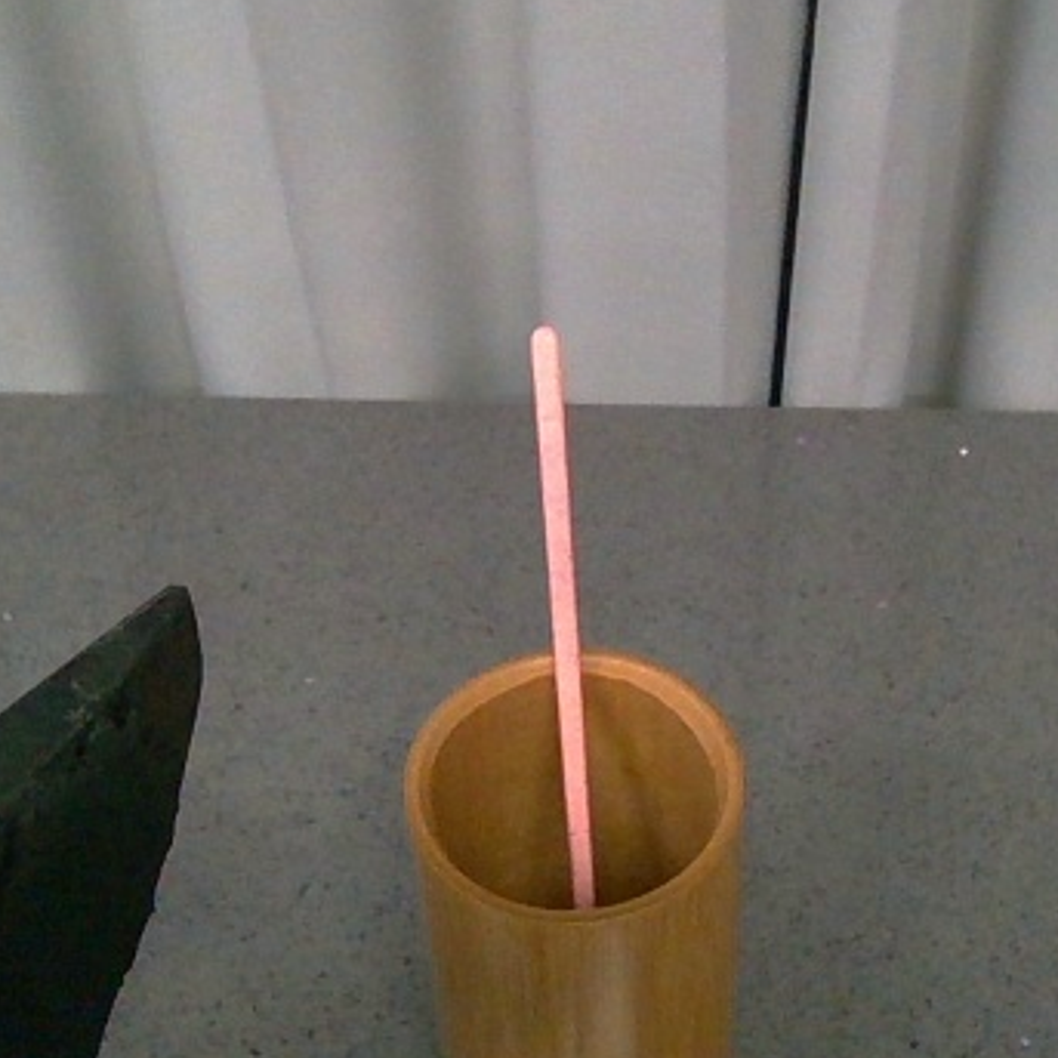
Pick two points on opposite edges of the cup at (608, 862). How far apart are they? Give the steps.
Real span ≈ 7.1 cm
Edge pixels: (417, 862), (738, 862)
Span in the image = 738 - 417 = 321 px
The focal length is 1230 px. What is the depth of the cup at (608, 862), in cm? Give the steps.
Depth = focal length × real span / span in the image = 1230 × 7.1 / 321 = 27.2 cm
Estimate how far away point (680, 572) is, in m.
0.547
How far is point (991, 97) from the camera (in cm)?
61.0
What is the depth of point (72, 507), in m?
0.598
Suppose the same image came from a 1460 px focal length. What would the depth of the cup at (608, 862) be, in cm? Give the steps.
Depth = focal length × real span / span in the image = 1460 × 7.1 / 321 = 32.3 cm
